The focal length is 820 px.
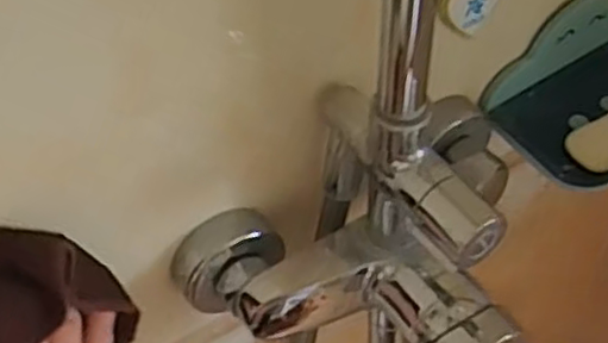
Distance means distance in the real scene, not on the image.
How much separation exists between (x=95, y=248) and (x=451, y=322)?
0.18 m

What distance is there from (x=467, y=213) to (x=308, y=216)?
138 mm

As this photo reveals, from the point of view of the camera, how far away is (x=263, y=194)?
17.45 inches

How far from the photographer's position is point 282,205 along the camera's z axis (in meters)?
0.46

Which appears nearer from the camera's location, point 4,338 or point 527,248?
point 4,338

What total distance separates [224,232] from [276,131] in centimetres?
6.3

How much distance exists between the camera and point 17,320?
13.83 inches

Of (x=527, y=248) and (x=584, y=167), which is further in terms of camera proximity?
(x=527, y=248)

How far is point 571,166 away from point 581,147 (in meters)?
0.01

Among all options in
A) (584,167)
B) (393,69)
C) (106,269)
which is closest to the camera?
(393,69)

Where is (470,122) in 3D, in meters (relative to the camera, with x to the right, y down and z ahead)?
(0.098, -0.029, 0.482)

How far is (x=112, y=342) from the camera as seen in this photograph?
1.375 ft

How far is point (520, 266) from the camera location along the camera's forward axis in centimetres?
75.2

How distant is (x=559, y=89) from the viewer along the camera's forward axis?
0.52 metres

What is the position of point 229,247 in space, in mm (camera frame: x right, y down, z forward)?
(-39, 39, 434)

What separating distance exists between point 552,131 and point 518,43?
0.06 m

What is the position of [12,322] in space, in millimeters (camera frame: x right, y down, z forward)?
(-121, 62, 351)

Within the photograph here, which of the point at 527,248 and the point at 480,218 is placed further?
the point at 527,248

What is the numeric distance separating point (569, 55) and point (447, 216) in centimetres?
20.9

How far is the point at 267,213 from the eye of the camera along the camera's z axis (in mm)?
456

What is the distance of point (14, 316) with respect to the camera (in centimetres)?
35.1

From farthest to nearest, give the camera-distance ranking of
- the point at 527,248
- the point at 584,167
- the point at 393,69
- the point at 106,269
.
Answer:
the point at 527,248, the point at 584,167, the point at 106,269, the point at 393,69

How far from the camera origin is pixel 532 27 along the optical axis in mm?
489
